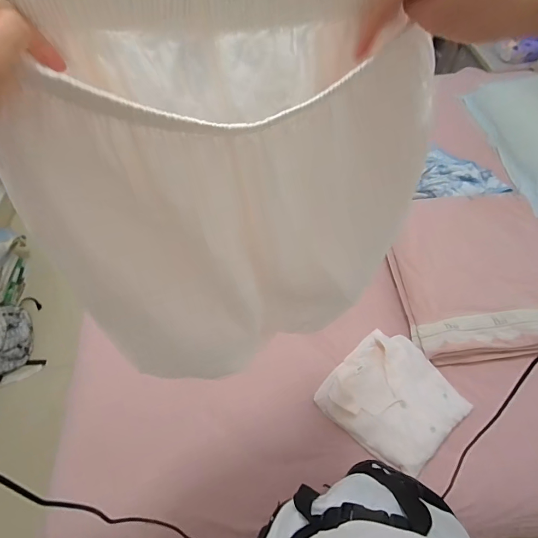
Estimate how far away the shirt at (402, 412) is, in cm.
90.2
